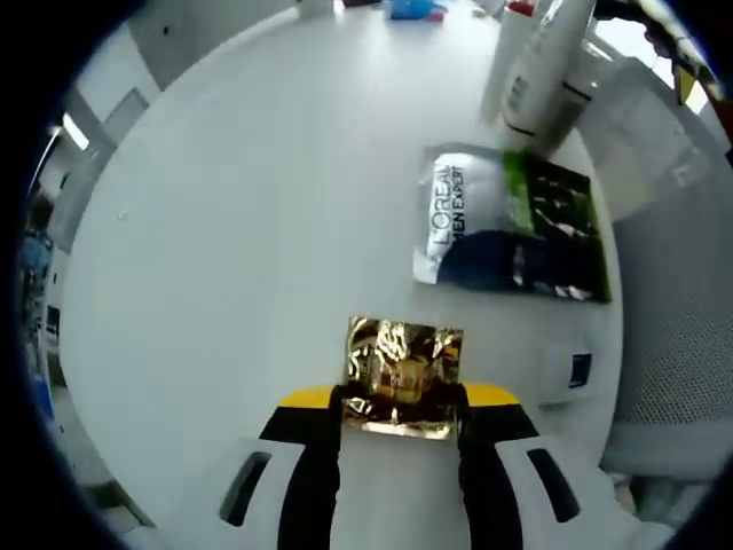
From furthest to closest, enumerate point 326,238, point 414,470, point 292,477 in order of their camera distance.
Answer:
point 326,238
point 414,470
point 292,477

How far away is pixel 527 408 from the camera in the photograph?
11.5 cm

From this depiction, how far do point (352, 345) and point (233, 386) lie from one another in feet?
0.286

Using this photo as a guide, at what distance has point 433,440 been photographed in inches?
4.47

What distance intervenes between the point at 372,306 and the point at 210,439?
158mm

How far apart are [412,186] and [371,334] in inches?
3.93

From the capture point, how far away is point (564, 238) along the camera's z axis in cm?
14.1

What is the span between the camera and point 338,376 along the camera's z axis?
4.93 inches

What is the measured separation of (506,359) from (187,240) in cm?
25.6

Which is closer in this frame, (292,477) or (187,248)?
(292,477)

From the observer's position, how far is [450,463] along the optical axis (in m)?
0.109

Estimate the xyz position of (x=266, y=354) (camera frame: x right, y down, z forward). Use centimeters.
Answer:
(-7.4, 4.3, 12.8)

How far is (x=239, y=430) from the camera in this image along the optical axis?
0.114 meters

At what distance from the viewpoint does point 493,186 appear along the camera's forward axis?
0.152m

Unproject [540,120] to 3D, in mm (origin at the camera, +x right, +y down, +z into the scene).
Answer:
(106, -115, 119)

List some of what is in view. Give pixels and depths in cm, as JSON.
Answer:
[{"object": "crinkled gold foil sachet", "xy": [402, 372], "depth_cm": 12.4}, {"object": "white table", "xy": [252, 206], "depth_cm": 15.6}]

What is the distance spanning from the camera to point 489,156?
162mm

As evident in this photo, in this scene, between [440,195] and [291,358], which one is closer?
[291,358]
